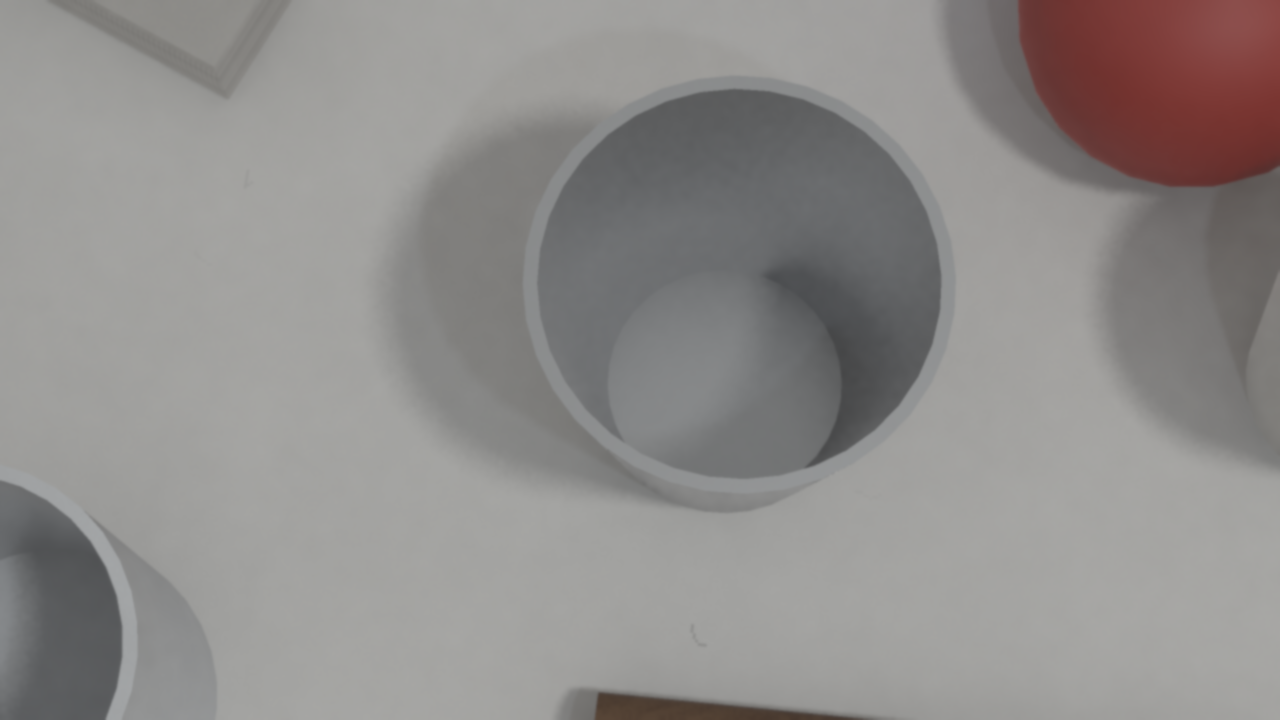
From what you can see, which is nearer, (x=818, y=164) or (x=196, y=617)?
(x=818, y=164)

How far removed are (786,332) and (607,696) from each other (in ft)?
0.33

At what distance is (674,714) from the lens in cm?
58.4

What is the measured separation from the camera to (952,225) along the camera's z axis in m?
0.64

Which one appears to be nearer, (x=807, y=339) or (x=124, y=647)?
(x=124, y=647)

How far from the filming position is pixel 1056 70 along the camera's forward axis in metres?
0.59

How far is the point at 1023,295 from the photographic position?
0.63 metres

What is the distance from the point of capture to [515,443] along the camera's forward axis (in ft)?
2.04

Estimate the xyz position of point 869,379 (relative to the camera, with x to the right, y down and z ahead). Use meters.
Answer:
(0.053, 0.005, 0.589)

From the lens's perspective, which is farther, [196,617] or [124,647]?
[196,617]

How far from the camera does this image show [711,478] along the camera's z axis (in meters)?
0.52

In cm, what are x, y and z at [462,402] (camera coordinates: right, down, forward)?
(-4.4, 1.0, 62.5)

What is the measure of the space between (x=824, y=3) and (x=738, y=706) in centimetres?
18.3

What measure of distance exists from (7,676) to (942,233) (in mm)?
248

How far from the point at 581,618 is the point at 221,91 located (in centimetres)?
16.1

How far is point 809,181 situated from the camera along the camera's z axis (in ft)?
1.88

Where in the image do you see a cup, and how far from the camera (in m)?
[738, 288], 0.627 m

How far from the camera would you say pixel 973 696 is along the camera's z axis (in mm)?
608
